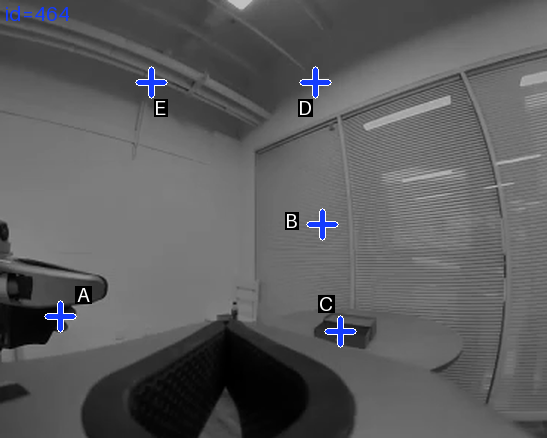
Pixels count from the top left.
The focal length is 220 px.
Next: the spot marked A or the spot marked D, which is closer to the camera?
the spot marked A

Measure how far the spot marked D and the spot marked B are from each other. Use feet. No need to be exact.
5 ft

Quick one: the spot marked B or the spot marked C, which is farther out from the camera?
the spot marked B

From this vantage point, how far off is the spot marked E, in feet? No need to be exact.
7 ft

